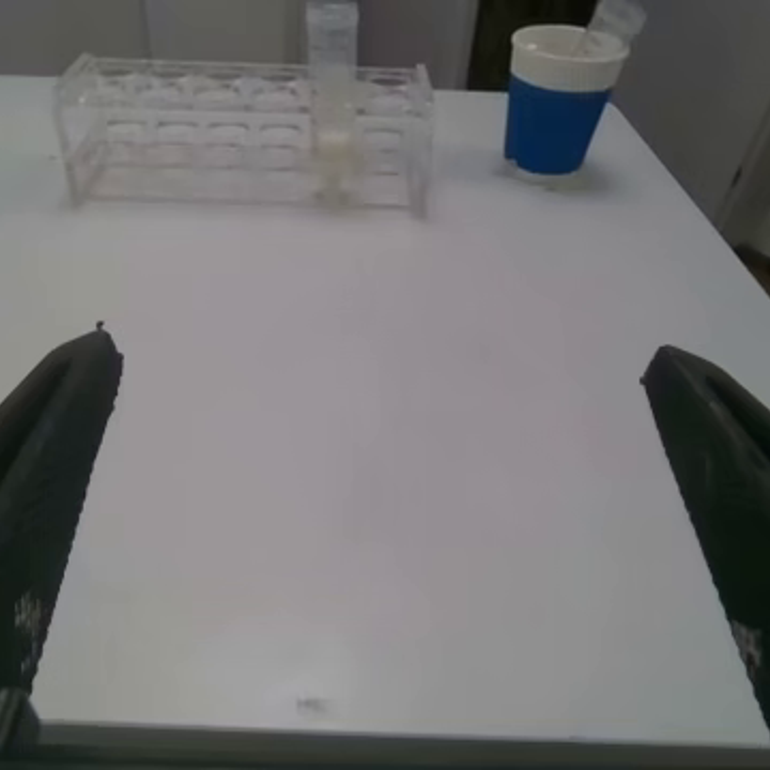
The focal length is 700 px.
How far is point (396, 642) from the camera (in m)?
0.237
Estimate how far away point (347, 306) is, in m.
0.385
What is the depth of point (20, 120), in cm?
56.8
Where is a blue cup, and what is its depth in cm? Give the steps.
Position in the image: (565, 60)
Opposite edges: (510, 98), (604, 104)
Size in pixels = √((604 - 510)² + (104 - 98)²) = 94 px
True size ≈ 6.2 cm
Depth = focal length · true size / size in pixels = 700 · 6.2 / 94 = 46.2 cm
